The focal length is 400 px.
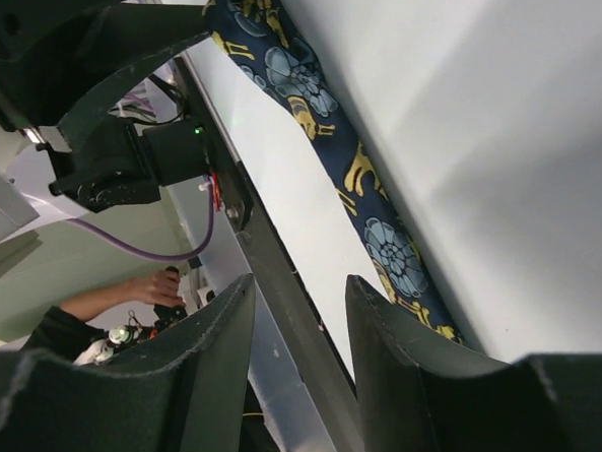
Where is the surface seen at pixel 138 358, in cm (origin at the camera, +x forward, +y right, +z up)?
(7.0, -2.9, -2.3)

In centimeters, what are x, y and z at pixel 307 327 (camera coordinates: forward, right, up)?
(36.2, 0.5, -9.2)

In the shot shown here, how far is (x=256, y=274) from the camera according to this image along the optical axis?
44.7 cm

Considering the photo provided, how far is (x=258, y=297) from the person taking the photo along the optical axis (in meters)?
0.477

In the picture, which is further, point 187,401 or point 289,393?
point 289,393

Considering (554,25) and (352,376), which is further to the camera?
(352,376)

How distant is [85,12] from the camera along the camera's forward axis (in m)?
0.169

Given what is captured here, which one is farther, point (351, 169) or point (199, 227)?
point (199, 227)

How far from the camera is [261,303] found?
480 mm

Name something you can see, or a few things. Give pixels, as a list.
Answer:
- tie (320, 121)

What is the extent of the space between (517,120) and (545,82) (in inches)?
0.58

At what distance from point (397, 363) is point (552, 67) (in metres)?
0.101

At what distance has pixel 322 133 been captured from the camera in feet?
0.652

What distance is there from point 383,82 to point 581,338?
0.424 feet

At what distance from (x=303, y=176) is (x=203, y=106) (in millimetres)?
188

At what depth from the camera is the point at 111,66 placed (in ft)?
0.667

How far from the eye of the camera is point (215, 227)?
565 millimetres

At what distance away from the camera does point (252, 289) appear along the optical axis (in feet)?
0.460
